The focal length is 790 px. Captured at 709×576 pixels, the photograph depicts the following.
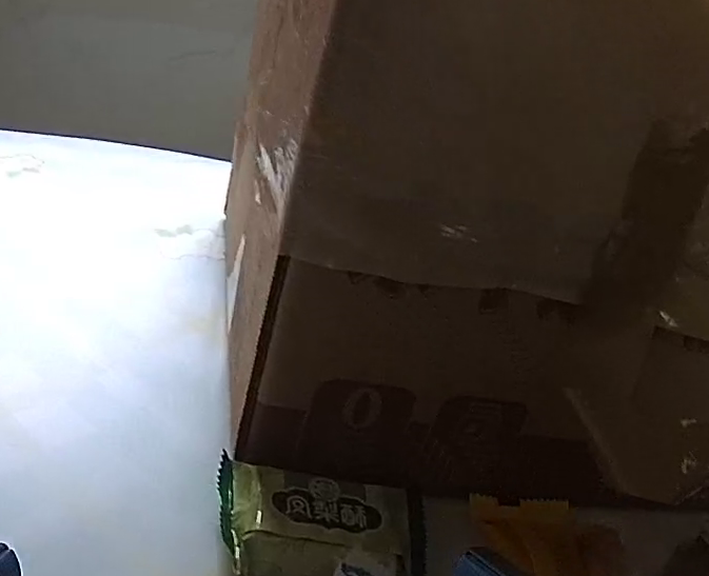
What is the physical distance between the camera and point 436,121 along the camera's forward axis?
207 millimetres

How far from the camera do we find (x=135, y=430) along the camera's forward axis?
28.0 centimetres

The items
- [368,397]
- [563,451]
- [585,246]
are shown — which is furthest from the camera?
[563,451]

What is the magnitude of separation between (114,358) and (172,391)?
0.096 ft

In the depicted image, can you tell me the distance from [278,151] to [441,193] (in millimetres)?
53

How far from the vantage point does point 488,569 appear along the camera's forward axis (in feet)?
0.43

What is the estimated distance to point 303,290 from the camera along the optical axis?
23.3 cm

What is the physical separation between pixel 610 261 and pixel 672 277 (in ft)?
0.08

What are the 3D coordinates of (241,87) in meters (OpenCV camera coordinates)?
(-0.211, -0.392, 1.491)

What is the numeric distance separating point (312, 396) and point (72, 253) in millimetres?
177

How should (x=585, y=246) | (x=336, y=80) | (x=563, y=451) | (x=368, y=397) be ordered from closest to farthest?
1. (x=336, y=80)
2. (x=585, y=246)
3. (x=368, y=397)
4. (x=563, y=451)

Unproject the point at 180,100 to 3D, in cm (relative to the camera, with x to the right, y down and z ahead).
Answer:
(-32.7, -36.8, 147.1)

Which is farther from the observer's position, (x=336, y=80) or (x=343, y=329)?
(x=343, y=329)

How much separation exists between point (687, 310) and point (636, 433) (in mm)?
45

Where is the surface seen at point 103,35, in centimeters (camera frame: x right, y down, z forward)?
(-44.6, -47.6, 134.9)

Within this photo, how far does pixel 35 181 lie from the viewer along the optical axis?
422 millimetres

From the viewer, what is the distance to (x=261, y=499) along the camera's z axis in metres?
0.25

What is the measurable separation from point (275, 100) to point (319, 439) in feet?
0.38

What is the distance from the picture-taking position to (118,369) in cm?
30.5

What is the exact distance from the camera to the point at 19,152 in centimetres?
45.1

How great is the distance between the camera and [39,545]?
0.23m

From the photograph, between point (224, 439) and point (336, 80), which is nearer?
point (336, 80)
